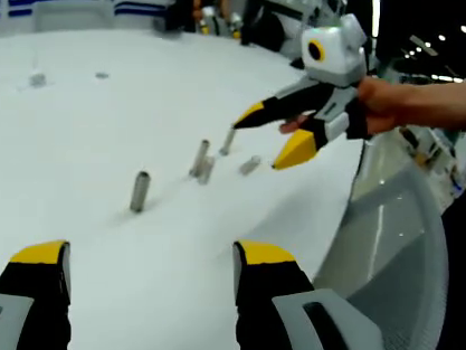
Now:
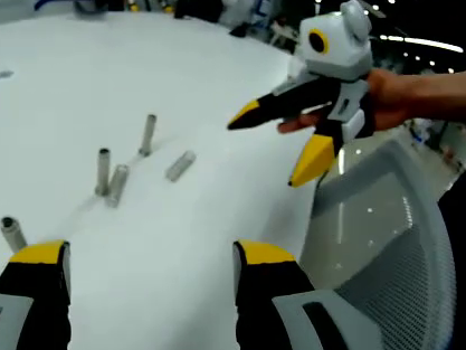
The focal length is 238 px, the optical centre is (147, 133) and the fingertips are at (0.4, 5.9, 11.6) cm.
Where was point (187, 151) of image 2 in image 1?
[254, 156]
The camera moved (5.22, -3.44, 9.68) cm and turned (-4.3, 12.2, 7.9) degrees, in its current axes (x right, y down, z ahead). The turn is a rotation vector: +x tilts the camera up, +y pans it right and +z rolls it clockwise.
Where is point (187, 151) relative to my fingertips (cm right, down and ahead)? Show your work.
Same point in image 1: (254, 156)
Lens distortion: small
With the camera's turn undone = (254, 156) rotated by (4.3, -12.2, -7.9) degrees = (198, 127)
Disparity in y = 127 - 151 = -24 px
Pixels from centre = 127 - 133 = -6 px
Depth = (focal length × move down - pixels from centre × move ahead) / disparity = (238 × (-3.44) - (-6) × 9.68) / (-24) = (-818.72 - (-58.08)) / (-24) = -760.64 / (-24) = 31.7 cm
Right of the camera = (x - centre x) × depth / focal length = (187 - 147) × 31.7 / 238 = 5.3 cm
Down from the camera = (y - centre y) × depth / focal length = (151 - 133) × 31.7 / 238 = 2.4 cm
From the fingertips = (right, down, depth) - fingertips = (5.3, 2.4, 31.7) - (0.4, 5.9, 11.6) = (4.9, -3.5, 20.1) cm
Between the fingers? no
